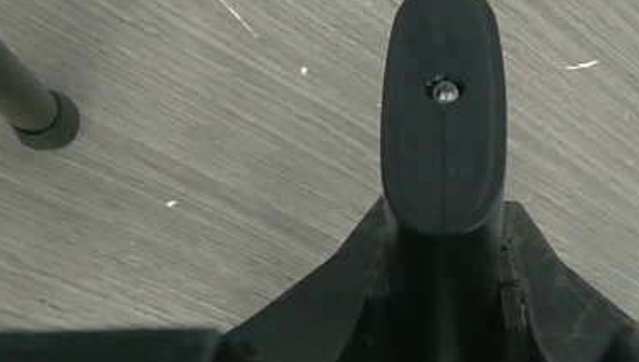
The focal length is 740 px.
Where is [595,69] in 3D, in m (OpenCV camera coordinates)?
(0.147, -0.059, 0.376)

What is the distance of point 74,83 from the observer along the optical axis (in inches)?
10.47

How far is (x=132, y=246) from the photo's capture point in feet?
0.894

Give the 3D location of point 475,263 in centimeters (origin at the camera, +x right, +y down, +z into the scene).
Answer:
(1.8, 1.0, 8.5)

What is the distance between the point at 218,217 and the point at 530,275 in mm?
197

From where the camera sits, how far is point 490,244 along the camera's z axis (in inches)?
3.35

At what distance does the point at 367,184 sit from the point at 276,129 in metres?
0.046

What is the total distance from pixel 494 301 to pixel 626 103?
0.333m

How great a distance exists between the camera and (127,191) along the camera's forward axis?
27.3 centimetres

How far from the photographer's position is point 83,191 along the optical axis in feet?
0.873

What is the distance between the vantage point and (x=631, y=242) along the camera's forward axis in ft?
1.257

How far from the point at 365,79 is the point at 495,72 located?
23.0 centimetres

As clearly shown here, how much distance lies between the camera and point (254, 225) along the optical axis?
0.956 feet

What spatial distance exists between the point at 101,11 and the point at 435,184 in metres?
0.214

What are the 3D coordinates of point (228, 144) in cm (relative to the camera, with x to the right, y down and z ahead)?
(-3.2, -1.4, 28.9)

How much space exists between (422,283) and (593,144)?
31.6cm

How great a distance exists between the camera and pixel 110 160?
0.887 ft

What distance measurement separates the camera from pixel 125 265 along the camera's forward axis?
10.70 inches
